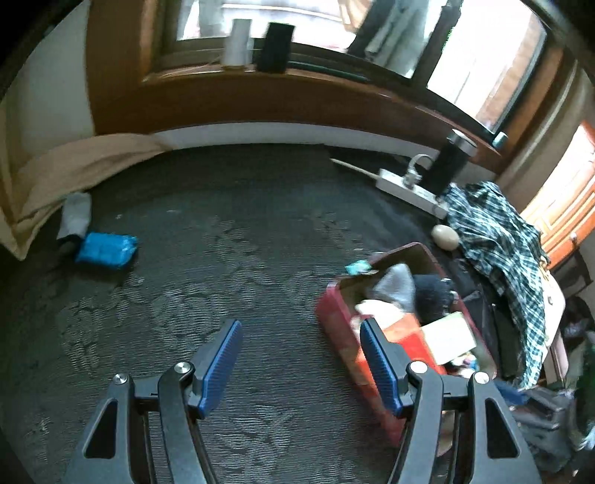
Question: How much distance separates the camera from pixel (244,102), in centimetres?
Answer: Around 35.0 centimetres.

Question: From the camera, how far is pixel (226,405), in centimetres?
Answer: Around 18.9 centimetres.

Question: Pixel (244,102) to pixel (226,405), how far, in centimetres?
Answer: Around 47.1 centimetres.

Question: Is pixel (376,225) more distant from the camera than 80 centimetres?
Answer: No.

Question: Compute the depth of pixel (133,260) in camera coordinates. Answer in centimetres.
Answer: Around 24.2 centimetres.

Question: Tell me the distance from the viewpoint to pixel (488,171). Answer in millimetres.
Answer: Around 826 millimetres.

